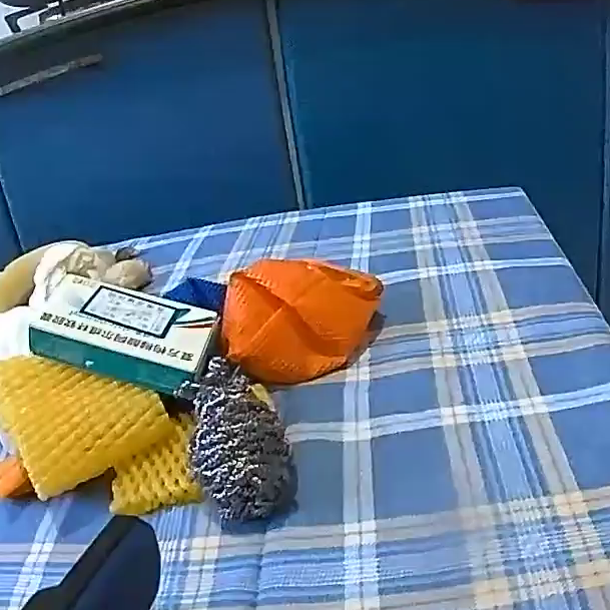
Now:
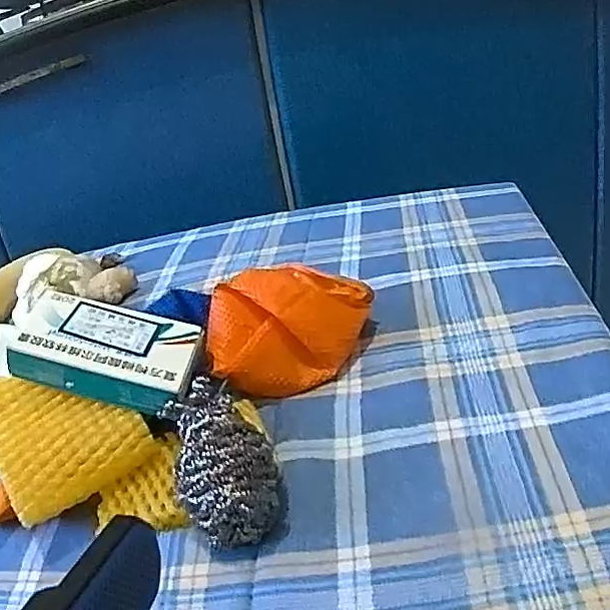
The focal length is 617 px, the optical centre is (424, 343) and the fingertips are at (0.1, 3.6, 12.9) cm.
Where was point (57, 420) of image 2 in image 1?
[76, 396]
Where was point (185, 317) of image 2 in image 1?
[202, 303]
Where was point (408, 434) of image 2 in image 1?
[414, 418]
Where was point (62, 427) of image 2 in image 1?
[81, 403]
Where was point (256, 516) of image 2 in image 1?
[268, 489]
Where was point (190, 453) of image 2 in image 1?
[206, 428]
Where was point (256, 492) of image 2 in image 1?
[268, 466]
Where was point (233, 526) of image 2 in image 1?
[245, 499]
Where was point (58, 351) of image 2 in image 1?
[79, 330]
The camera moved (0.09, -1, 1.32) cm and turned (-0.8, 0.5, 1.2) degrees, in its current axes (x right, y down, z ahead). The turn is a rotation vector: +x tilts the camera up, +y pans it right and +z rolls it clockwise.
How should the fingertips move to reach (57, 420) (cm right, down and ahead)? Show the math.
In image 1: (76, 396)
Lens distortion: too large to triangulate
Depth by eye ≈ 24.3 cm
Right of the camera ≈ -16.7 cm
Down from the camera ≈ 3.5 cm
Offset = (right, down, depth) − fingertips = (-16.7, 3.5, 24.3) − (0.1, 3.6, 12.9) = (-16.8, -0.1, 11.4) cm
If I closed now, would that point be between the fingertips? no
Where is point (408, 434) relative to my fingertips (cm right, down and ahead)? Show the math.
In image 1: (414, 418)
Lens distortion: small
Corrected for the turn = (414, 418) rotated by (0.8, -0.5, -1.2) degrees = (410, 410)
Parallax in y = 410 − 434 = -24 px
Pixels from centre = 410 − 343 = 67 px
Depth = (focal length × move down − pixels from centre × move ahead) ÷ parallax = (617 × (-1) − 67 × 1.32) ÷ (-24) = (-617 − 88.44) ÷ (-24) = -705.44 ÷ (-24) = 29.4 cm
Right of the camera = (x − centre x) × depth ÷ focal length = (408 − 424) × 29.4 ÷ 617 = -0.8 cm
Down from the camera = (y − centre y) × depth ÷ focal length = (434 − 343) × 29.4 ÷ 617 = 4.3 cm
Offset = (right, down, depth) − fingertips = (-0.8, 4.3, 29.4) − (0.1, 3.6, 12.9) = (-0.9, 0.7, 16.5) cm
If I closed now, would that point be between the fingertips? no
